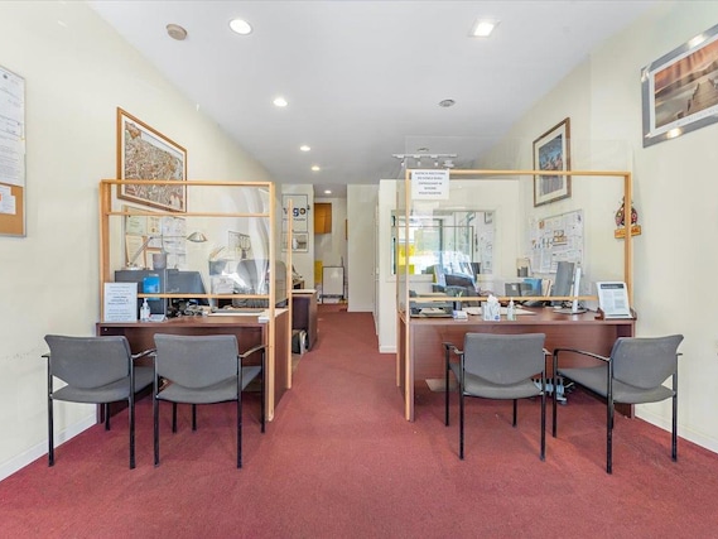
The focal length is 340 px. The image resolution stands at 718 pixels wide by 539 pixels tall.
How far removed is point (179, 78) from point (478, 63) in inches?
115

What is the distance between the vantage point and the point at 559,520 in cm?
160

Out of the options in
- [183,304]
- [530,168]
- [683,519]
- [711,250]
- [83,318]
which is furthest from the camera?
[530,168]

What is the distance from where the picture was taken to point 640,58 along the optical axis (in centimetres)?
252

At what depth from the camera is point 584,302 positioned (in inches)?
119

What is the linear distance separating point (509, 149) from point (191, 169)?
400cm

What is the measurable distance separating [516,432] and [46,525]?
2.74 metres

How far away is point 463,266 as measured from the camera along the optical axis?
3.41 meters

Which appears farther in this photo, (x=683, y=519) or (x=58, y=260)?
(x=58, y=260)

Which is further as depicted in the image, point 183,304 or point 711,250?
point 183,304

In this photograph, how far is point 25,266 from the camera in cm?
216

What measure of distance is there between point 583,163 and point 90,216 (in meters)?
4.14

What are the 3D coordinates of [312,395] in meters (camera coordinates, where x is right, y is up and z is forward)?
(-0.43, -1.18, 3.21)

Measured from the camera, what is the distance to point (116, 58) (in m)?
2.85

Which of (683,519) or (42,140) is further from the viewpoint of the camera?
(42,140)

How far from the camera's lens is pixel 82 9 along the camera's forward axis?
8.26 feet

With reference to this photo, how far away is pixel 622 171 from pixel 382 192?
2865 mm

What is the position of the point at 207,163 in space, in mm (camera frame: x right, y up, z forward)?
(-1913, 1347, 4422)

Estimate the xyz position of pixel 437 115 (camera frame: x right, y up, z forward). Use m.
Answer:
(0.98, 1.91, 4.22)

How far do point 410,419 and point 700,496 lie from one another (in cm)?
168

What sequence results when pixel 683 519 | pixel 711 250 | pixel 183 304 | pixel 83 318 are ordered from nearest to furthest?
pixel 683 519
pixel 711 250
pixel 83 318
pixel 183 304

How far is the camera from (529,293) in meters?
3.18

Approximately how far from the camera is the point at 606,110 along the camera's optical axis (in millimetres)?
2830
